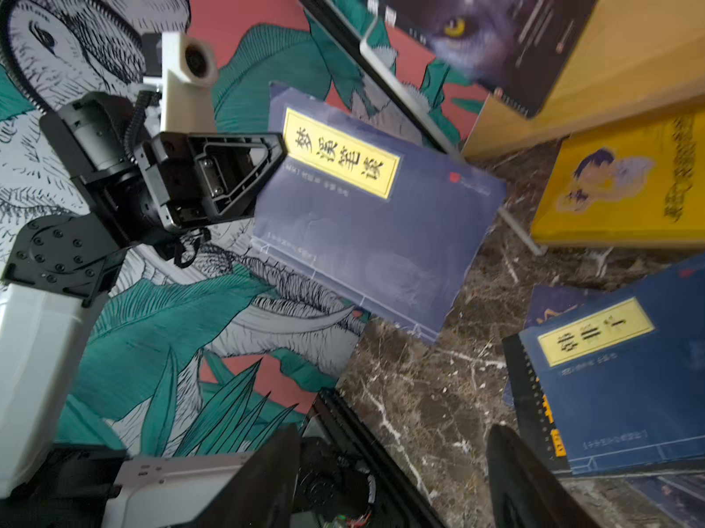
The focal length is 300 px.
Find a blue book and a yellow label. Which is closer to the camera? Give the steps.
Blue book: pixel (677, 369), depth: about 24.1 cm
Yellow label: pixel (347, 158), depth: about 21.5 cm
Depths: 21.5 < 24.1
Closer to the camera: yellow label
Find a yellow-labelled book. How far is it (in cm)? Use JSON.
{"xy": [671, 180], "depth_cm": 31.4}
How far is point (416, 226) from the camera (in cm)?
21.2
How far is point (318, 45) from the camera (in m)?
0.696
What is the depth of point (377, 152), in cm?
20.7
